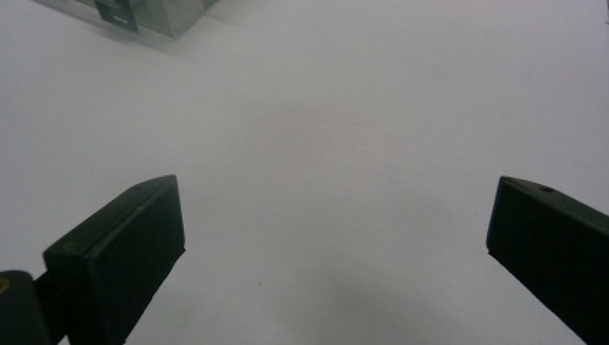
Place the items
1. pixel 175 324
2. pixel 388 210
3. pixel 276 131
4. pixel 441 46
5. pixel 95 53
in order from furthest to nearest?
1. pixel 441 46
2. pixel 95 53
3. pixel 276 131
4. pixel 388 210
5. pixel 175 324

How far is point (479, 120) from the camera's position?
0.197 m

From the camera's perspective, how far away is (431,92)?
206mm

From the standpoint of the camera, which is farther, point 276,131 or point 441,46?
point 441,46

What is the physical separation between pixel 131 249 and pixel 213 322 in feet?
0.259

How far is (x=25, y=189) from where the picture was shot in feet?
0.507

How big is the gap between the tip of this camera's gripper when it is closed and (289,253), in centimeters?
5.0

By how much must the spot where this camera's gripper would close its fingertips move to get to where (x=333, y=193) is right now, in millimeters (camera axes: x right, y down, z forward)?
(7, 5, 52)

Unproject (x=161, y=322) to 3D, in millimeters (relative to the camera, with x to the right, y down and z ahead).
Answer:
(-59, 63, 129)

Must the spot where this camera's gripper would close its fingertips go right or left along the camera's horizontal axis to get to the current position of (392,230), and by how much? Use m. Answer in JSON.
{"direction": "right", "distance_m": 0.036}

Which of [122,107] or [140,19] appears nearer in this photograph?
[122,107]

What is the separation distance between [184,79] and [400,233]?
6.22 inches

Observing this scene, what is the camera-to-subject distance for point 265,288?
139 millimetres

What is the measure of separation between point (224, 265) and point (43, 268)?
7.4 cm

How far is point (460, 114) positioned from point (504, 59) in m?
0.073

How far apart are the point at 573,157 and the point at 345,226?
5.92 inches

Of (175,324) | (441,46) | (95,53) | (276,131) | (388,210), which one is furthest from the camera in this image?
(441,46)

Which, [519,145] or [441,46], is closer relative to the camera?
[519,145]

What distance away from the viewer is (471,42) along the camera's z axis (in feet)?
0.773

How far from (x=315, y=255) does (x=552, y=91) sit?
20.4cm

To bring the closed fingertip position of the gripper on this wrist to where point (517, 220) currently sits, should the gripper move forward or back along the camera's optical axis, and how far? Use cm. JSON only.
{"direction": "back", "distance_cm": 3.2}

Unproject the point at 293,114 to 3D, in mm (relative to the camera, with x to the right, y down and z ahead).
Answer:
(-6, -35, 189)

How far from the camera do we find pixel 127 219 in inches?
2.60

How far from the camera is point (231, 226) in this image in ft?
0.499

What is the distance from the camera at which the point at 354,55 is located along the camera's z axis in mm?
219

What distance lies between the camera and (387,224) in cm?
15.8

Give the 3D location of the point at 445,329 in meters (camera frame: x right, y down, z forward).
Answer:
(0.062, 0.069, 0.135)
